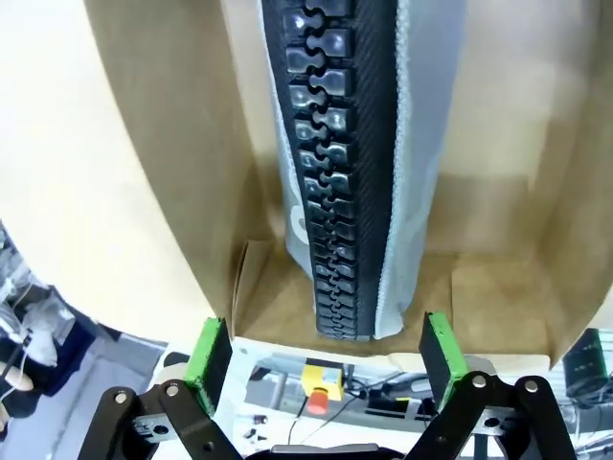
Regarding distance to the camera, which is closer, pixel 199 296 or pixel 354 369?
pixel 199 296

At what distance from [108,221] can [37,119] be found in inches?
2.17

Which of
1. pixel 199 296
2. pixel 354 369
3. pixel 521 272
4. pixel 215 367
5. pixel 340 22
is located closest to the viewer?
pixel 340 22

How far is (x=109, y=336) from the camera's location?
1748 mm

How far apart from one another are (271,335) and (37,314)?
7.629ft

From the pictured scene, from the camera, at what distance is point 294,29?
0.061 meters

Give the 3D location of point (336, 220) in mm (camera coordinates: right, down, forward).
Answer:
(8, -4, 95)

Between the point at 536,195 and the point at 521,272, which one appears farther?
the point at 521,272

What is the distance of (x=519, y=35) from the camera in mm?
117

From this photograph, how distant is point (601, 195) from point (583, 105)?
0.049 metres

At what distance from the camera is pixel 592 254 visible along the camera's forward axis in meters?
0.118

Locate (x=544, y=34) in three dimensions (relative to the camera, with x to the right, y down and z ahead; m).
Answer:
(0.107, -0.091, 0.112)

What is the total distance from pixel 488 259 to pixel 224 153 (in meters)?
0.173

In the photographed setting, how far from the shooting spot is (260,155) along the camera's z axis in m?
0.193

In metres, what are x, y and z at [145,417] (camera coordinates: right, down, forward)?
(-0.047, 0.053, 0.085)

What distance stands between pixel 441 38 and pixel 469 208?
0.463 feet

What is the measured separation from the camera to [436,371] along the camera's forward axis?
0.373ft

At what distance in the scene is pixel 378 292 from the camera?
0.118 meters

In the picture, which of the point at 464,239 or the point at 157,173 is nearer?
the point at 157,173

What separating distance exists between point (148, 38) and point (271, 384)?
74.5cm

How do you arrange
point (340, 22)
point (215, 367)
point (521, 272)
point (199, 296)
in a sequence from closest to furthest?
1. point (340, 22)
2. point (215, 367)
3. point (199, 296)
4. point (521, 272)

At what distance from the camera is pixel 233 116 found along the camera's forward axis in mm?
166

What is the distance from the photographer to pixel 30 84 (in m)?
0.093
